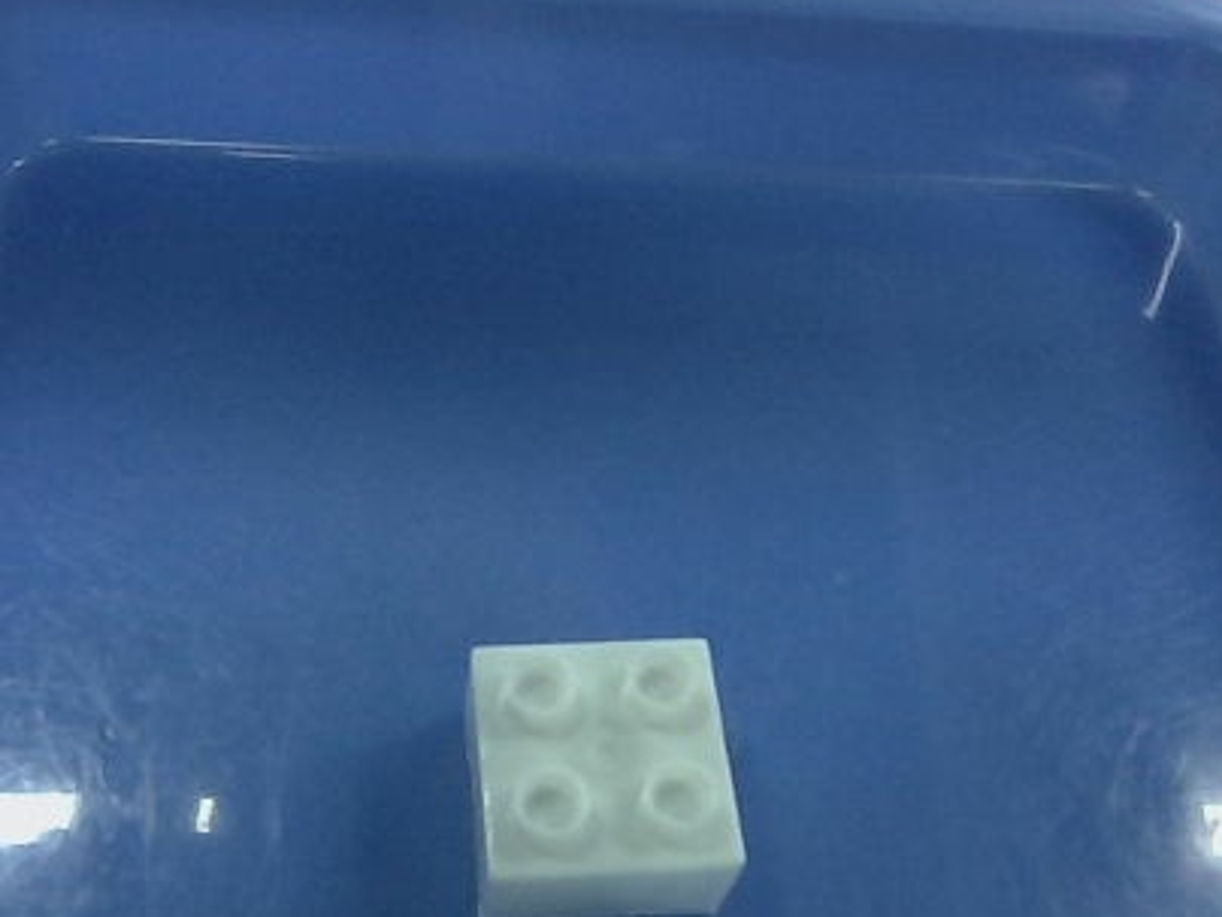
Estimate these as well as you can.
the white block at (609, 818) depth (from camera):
6.8 in
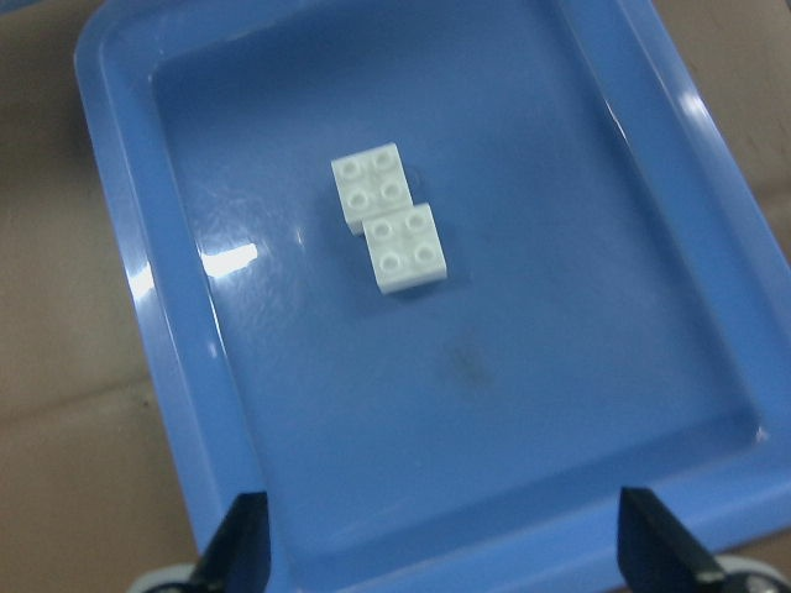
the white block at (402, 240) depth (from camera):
10.2 in
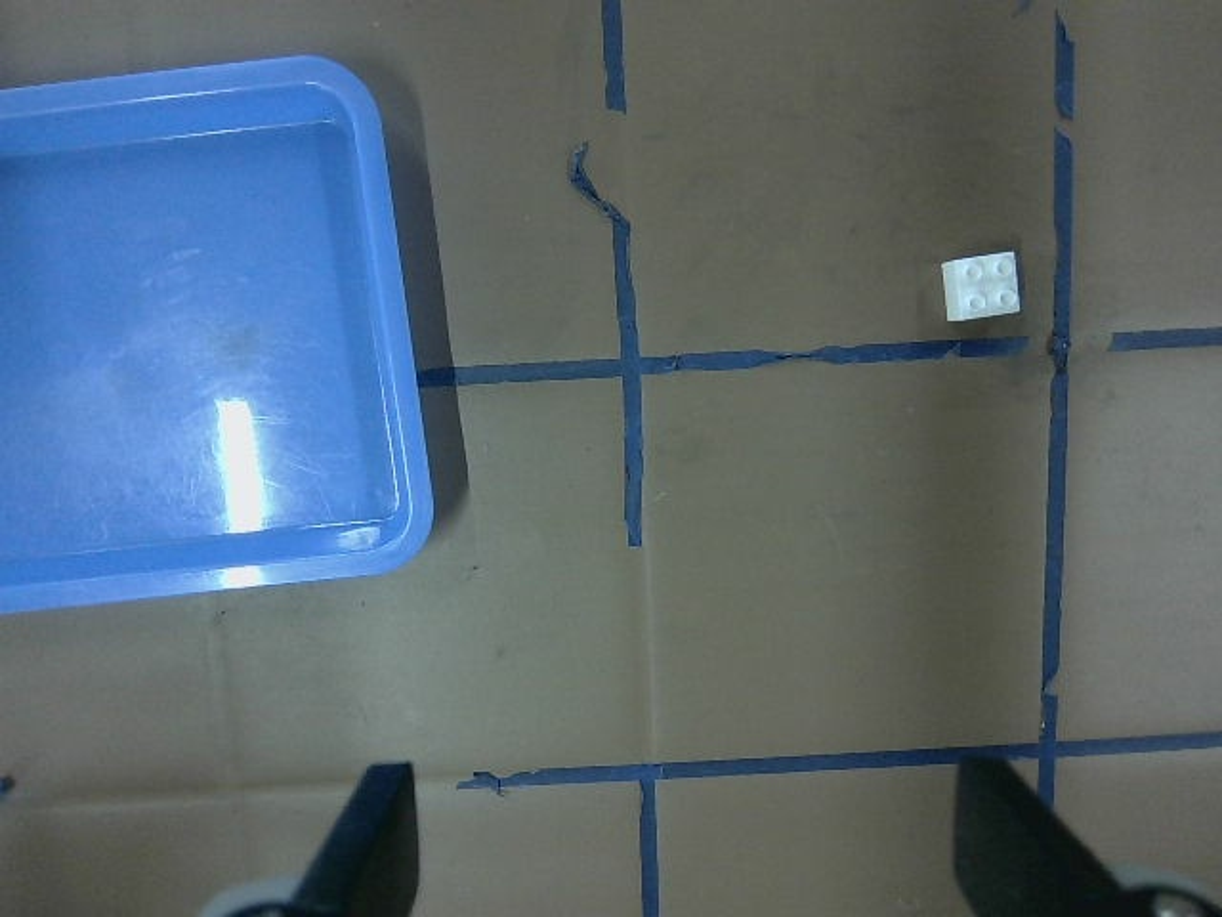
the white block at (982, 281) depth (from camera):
18.2 in
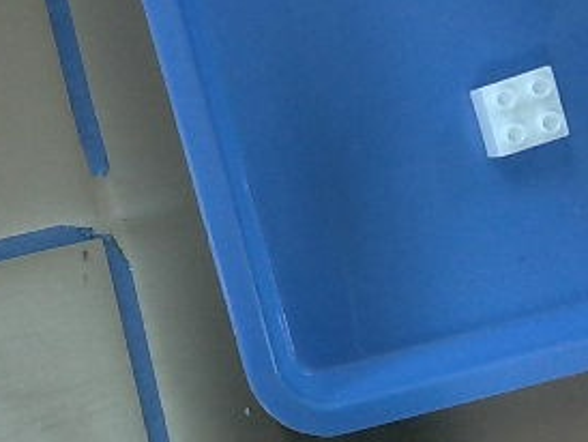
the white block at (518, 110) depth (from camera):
17.3 in
